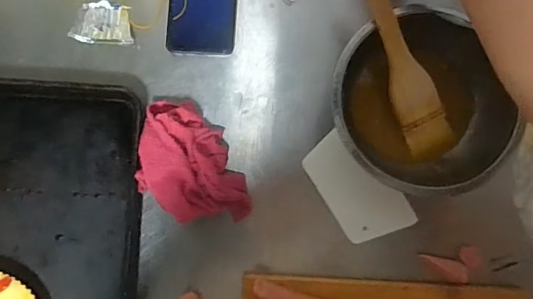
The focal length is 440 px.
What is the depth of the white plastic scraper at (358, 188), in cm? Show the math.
Endpoints: (321, 140), (409, 227)
True size: about 13.5 cm
Apparent size = sqrt((409 - 321)^2 + (227 - 140)^2) = 124 px
Distance = focal length * true size / apparent size = 440 * 13.5 / 124 = 47.9 cm
